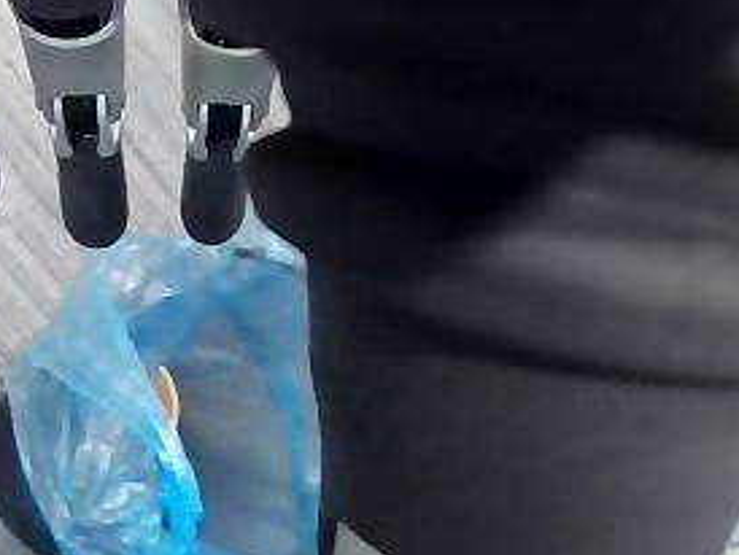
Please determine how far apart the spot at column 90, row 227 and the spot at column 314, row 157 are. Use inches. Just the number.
5.5

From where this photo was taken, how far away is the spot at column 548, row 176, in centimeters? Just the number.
5.5

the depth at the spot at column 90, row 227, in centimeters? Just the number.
18.9

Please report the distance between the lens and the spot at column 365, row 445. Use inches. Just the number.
2.6

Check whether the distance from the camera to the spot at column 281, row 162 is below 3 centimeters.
no

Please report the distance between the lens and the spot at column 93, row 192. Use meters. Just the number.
0.179

